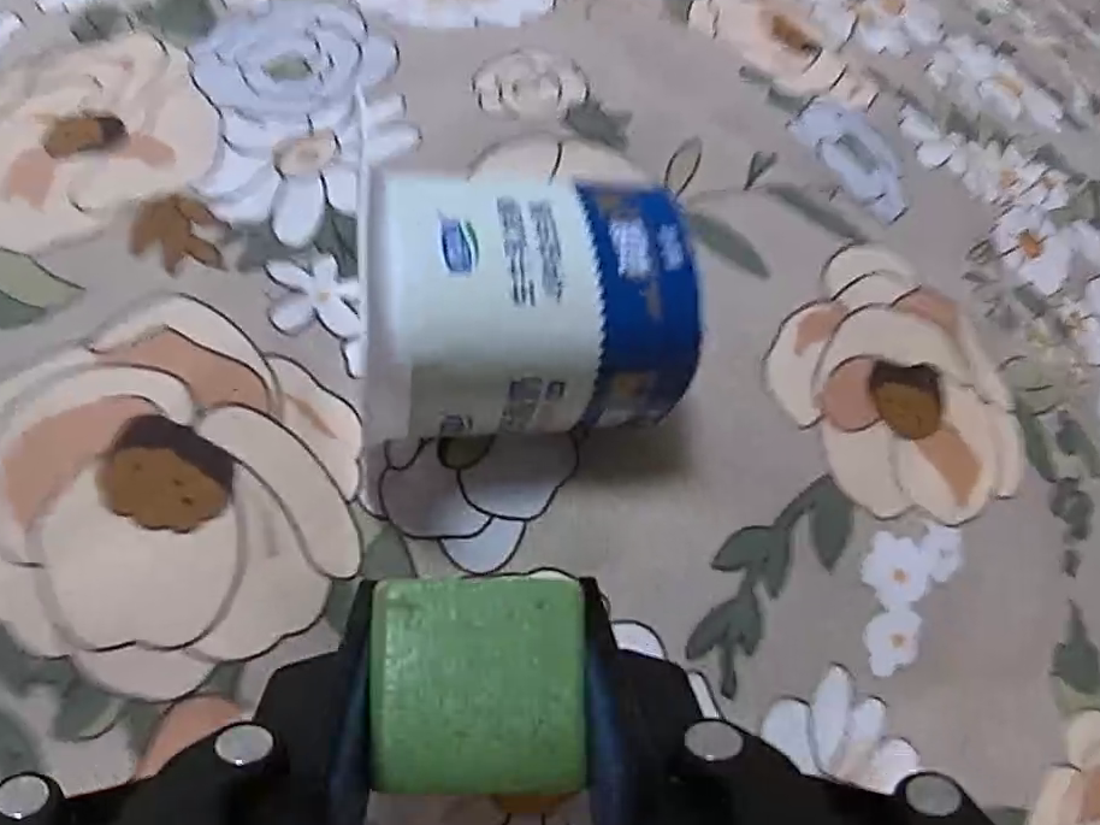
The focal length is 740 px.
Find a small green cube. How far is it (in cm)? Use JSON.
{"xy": [472, 661], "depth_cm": 9.3}
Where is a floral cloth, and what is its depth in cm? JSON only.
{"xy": [4, 112], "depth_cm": 18.2}
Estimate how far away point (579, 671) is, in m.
0.092
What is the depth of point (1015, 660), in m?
0.152
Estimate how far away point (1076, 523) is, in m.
0.174
